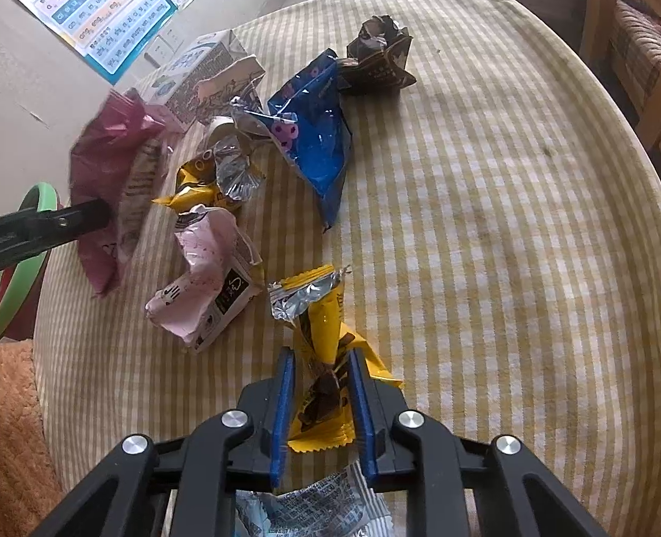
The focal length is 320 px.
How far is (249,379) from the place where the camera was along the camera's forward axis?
14.9cm

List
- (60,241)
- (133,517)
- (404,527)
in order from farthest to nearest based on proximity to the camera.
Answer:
(60,241) → (404,527) → (133,517)

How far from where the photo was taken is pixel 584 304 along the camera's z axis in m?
0.111

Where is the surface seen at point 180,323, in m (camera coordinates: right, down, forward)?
(-0.069, 0.025, 0.136)

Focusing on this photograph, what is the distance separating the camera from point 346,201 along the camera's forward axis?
16.7 cm

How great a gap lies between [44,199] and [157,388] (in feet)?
1.090

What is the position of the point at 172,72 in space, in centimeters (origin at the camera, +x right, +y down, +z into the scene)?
(-14.1, -18.0, 23.0)

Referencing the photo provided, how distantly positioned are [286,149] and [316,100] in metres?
0.059

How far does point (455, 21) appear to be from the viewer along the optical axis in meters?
0.197

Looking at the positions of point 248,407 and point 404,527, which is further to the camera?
point 404,527

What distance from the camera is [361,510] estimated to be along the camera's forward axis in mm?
102

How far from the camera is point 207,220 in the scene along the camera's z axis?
0.145 m

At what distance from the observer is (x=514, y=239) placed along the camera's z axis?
5.19 inches

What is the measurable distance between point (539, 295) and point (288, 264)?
0.123 m

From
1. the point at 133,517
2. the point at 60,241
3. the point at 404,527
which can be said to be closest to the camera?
the point at 133,517

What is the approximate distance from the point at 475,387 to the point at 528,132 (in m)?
0.140

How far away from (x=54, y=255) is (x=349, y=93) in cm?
34.7

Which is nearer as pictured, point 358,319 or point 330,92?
point 358,319

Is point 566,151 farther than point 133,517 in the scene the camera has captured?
Yes

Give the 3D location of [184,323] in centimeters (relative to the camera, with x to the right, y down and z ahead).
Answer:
(-6.7, 2.5, 13.6)

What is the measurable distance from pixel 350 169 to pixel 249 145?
0.211 feet

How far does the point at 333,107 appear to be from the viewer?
0.573ft

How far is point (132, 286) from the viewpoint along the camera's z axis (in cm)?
20.1
